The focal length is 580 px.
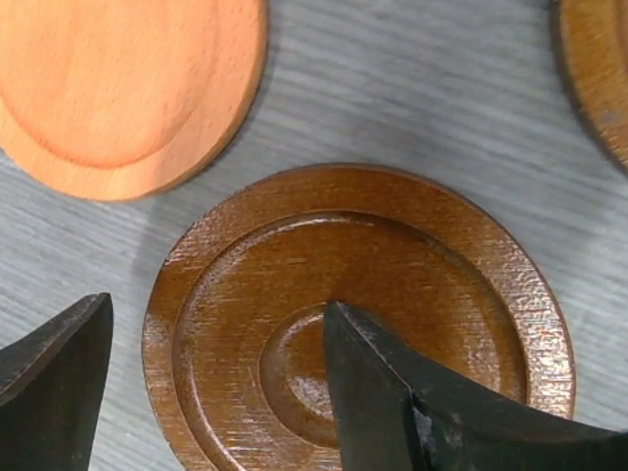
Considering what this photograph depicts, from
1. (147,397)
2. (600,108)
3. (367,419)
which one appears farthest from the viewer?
(147,397)

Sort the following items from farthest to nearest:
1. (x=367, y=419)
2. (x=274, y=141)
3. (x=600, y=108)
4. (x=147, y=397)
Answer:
1. (x=147, y=397)
2. (x=274, y=141)
3. (x=600, y=108)
4. (x=367, y=419)

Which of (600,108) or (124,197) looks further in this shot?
(124,197)

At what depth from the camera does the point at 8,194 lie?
16.8cm

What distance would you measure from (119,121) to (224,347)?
0.224ft

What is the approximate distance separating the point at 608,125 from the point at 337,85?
0.196ft

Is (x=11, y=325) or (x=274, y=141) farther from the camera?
(x=11, y=325)

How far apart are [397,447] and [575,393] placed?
0.246ft

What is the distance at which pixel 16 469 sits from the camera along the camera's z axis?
77 millimetres

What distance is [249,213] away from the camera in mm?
146

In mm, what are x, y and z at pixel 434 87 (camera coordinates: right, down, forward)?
(28, -35, 144)

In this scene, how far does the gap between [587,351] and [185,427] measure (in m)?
0.11

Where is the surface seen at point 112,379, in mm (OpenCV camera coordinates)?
(-64, 46, 175)

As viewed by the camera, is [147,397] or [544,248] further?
[147,397]

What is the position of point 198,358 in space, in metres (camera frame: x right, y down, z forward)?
(-0.032, 0.034, 0.157)

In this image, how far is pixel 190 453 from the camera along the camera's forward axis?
0.16 metres

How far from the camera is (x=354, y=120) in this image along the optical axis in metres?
0.15

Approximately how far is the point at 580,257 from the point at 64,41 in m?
0.14

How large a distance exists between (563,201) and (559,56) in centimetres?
3.3

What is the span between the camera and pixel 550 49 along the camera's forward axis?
139 mm

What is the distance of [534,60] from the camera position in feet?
0.46

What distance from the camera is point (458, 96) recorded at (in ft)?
0.47

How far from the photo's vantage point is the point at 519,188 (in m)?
0.15
